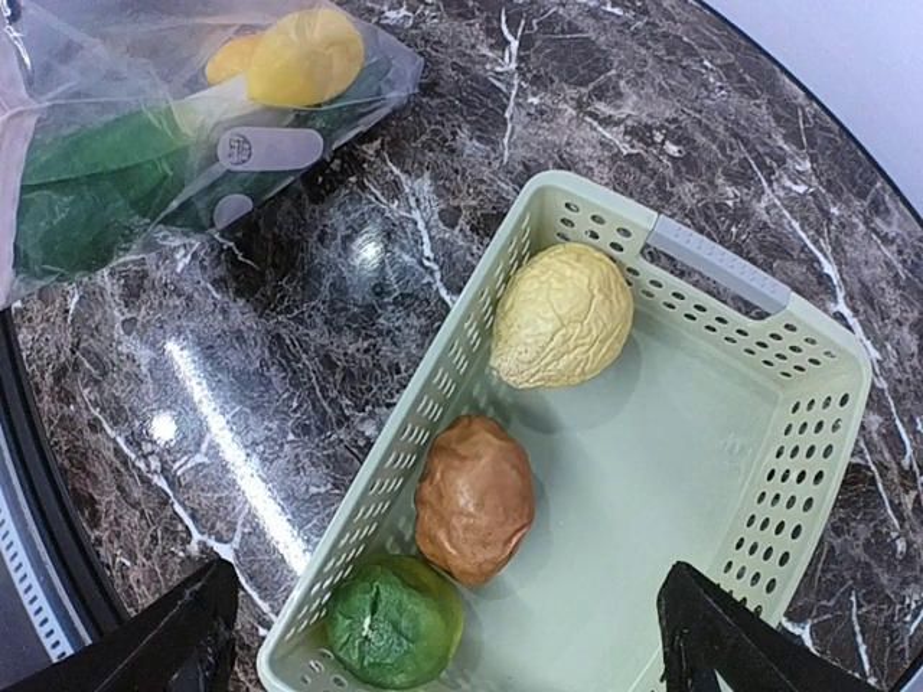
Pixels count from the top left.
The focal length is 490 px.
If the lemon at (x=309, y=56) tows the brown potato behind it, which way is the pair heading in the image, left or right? Left.
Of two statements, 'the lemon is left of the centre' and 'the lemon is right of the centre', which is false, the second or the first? The second.
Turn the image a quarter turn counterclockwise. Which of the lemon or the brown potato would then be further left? The lemon.
